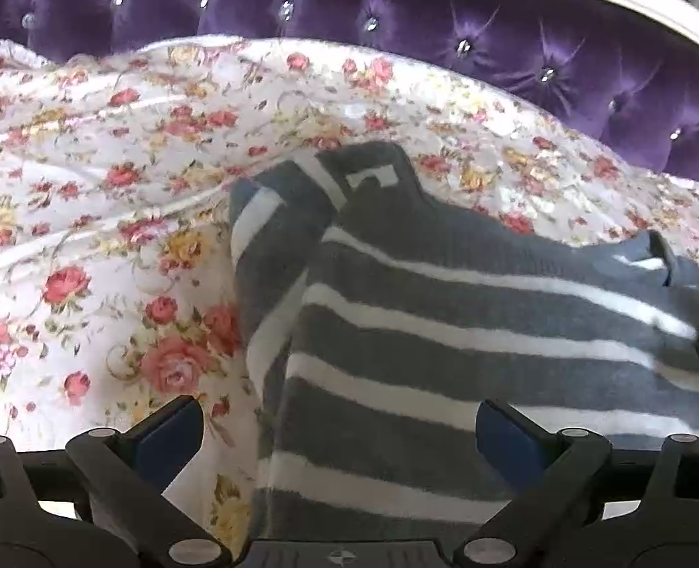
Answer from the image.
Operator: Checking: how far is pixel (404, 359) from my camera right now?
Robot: The depth is 20.2 centimetres.
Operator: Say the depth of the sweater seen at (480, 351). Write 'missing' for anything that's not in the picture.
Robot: Its depth is about 21.4 centimetres.
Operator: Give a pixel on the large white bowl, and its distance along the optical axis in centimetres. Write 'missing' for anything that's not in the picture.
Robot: missing
